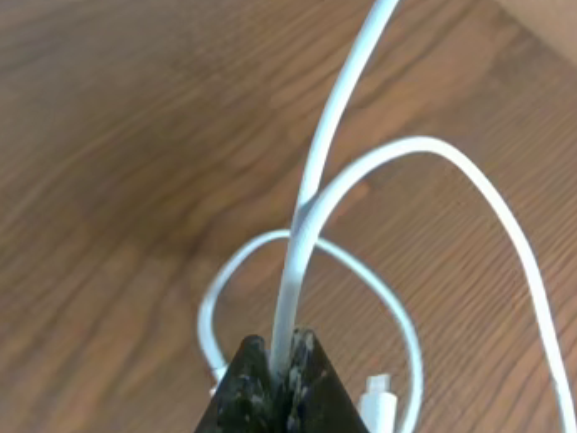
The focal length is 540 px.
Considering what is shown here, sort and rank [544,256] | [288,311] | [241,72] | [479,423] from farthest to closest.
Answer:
[241,72] → [544,256] → [479,423] → [288,311]

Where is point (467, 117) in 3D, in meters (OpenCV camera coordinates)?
(0.114, -0.063, 0.350)

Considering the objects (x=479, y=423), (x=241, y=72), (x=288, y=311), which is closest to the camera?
(x=288, y=311)

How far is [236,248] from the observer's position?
29.7 centimetres

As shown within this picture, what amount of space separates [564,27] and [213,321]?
29.9cm

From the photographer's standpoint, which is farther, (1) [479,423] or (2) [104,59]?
(2) [104,59]

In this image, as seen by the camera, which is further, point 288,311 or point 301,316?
point 301,316

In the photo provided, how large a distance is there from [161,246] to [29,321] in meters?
0.07

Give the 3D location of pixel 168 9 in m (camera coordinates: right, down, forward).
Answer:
(-0.081, -0.139, 0.356)

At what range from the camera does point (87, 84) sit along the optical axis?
325 millimetres

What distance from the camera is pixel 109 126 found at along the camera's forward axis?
316mm

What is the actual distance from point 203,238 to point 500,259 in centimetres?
16.9

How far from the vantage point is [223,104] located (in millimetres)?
331

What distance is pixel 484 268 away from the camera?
0.31 meters

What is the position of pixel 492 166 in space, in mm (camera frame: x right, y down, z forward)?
(125, -31, 338)

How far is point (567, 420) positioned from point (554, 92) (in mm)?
208

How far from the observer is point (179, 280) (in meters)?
0.29

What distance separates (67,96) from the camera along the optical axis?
0.32 m

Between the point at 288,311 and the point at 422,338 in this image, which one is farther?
the point at 422,338

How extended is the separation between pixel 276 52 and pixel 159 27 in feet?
0.26

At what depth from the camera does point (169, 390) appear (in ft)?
0.87

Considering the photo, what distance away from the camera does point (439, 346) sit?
29.0 cm

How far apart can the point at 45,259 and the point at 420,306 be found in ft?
0.66
